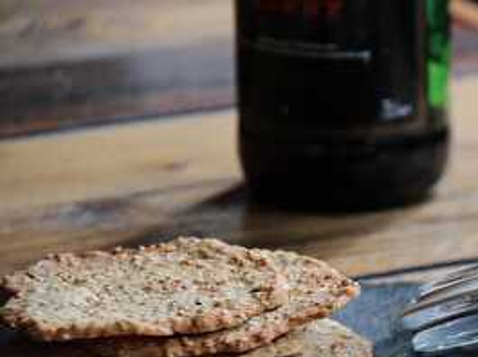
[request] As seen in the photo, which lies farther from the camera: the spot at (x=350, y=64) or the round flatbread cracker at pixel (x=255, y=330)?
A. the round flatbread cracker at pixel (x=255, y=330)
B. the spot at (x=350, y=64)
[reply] B. the spot at (x=350, y=64)
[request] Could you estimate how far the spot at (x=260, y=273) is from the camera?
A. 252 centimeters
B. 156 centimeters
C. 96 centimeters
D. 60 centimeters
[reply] C. 96 centimeters
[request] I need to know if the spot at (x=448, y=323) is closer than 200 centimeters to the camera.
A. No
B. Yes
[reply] B. Yes
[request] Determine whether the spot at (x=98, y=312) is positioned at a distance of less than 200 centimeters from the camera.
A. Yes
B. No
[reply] A. Yes
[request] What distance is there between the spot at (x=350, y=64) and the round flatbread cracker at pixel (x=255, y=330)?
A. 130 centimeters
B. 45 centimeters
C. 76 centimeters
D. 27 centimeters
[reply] D. 27 centimeters
